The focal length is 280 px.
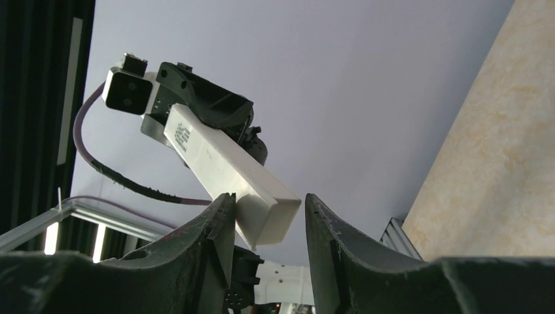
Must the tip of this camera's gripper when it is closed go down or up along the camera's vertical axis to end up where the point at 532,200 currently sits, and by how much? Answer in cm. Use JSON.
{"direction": "down", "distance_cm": 4.0}

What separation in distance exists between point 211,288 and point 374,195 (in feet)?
2.49

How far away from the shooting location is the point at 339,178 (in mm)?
780

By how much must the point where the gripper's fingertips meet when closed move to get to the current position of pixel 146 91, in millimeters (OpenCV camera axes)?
(-141, -94, 162)

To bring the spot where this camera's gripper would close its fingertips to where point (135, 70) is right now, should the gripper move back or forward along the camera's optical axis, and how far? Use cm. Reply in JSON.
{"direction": "forward", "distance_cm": 15.4}

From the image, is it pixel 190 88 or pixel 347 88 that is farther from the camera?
pixel 347 88

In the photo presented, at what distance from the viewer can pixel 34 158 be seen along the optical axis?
6.567ft

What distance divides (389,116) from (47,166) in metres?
2.45

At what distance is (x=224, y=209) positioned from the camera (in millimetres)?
116

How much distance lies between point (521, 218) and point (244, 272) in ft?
1.46

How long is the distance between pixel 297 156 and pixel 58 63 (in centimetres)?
208.3

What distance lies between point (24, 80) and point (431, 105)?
2316 millimetres

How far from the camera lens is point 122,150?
2.666 ft

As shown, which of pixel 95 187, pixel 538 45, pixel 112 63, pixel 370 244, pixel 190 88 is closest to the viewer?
pixel 370 244

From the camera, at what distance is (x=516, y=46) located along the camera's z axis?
21.08 inches

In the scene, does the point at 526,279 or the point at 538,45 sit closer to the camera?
the point at 526,279

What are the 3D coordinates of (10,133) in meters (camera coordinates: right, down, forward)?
(-1.735, -0.164, 1.819)

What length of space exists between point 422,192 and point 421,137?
14.6 centimetres

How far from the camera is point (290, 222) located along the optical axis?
148mm

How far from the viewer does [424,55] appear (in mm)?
678

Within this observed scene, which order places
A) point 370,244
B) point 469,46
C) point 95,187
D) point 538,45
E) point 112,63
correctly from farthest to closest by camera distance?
point 95,187 > point 112,63 > point 469,46 > point 538,45 > point 370,244

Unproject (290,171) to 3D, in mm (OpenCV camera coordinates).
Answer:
(35, 34, 786)

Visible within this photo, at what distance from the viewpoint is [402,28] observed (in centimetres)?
66.5

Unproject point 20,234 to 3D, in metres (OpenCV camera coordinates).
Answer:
(-0.642, 0.189, 0.698)

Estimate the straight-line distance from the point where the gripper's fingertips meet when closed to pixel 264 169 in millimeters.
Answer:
23

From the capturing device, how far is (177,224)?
0.86 meters
